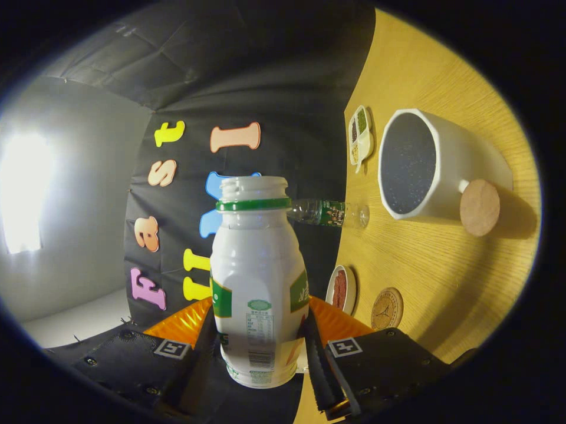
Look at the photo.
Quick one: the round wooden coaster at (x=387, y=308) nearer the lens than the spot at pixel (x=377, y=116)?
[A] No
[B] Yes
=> B
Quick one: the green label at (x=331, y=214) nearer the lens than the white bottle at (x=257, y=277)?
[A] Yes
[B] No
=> B
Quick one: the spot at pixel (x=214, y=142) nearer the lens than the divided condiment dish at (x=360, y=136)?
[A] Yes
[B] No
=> B
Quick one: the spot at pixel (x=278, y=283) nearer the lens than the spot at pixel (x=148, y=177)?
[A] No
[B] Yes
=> B
